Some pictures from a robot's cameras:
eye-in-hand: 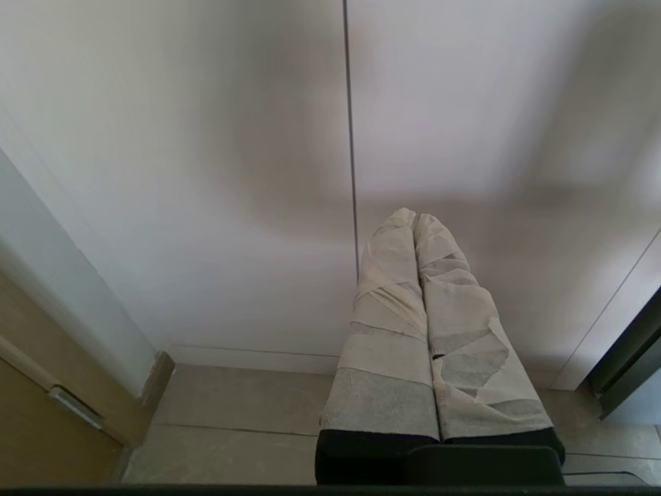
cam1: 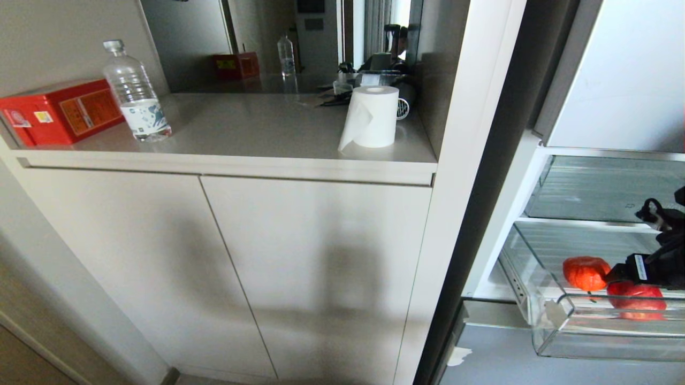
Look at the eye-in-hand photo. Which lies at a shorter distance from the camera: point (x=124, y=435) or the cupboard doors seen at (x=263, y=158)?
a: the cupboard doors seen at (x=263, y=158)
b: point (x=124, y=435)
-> a
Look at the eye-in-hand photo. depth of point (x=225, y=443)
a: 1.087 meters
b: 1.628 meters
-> a
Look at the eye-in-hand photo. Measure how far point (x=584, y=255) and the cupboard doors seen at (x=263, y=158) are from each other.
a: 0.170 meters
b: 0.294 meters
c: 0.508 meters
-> c
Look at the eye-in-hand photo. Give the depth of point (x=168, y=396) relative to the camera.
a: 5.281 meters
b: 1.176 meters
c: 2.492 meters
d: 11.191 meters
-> b
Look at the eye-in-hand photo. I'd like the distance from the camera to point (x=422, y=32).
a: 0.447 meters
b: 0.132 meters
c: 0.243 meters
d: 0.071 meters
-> a
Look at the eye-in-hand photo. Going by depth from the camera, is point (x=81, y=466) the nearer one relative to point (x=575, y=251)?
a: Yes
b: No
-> b
